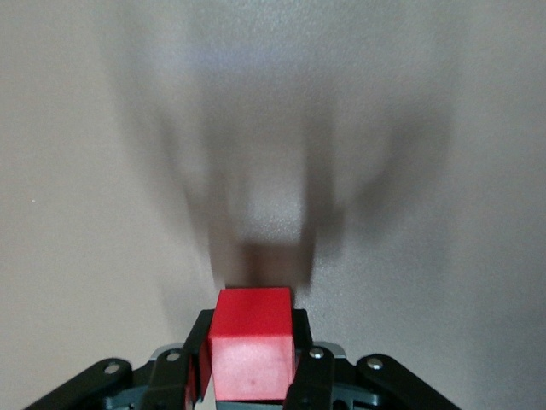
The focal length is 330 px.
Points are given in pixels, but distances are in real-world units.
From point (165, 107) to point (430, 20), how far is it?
109mm

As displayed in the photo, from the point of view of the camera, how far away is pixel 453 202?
0.147 m

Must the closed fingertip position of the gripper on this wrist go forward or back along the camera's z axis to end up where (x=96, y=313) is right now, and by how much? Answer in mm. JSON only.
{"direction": "forward", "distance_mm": 23}

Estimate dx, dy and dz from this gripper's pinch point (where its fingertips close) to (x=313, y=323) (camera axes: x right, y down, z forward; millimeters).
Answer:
(32, 4, 15)

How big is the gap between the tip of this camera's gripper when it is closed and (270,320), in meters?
0.028

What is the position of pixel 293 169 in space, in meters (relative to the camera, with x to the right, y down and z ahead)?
(0.008, -0.016, 0.147)

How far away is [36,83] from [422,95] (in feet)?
0.532

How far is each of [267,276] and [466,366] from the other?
0.408 ft

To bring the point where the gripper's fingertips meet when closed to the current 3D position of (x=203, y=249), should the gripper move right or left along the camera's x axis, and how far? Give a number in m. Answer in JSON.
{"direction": "left", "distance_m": 0.025}

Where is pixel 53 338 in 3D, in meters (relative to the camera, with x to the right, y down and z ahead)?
(-0.133, 0.079, 0.196)

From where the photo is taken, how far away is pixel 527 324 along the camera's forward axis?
0.554 feet

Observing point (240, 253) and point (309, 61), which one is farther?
point (240, 253)

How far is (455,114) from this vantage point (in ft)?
0.436

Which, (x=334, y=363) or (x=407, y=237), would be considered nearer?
(x=334, y=363)

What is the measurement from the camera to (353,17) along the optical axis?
0.402 feet

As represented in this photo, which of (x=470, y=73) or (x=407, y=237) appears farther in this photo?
(x=407, y=237)

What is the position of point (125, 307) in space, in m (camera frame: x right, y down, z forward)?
(-0.084, 0.057, 0.184)

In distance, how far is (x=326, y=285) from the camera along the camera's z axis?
0.554 ft

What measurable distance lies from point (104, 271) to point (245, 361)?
3.69 inches

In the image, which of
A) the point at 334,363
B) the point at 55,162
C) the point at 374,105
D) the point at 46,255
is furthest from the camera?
the point at 46,255

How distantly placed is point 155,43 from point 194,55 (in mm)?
16

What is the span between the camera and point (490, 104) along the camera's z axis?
0.130 metres

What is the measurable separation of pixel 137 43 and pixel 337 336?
171 mm

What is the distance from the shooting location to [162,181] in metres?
0.153

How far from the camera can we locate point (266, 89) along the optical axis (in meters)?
0.135

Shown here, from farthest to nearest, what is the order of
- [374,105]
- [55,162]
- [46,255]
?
1. [46,255]
2. [55,162]
3. [374,105]

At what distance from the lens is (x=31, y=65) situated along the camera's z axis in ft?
0.452
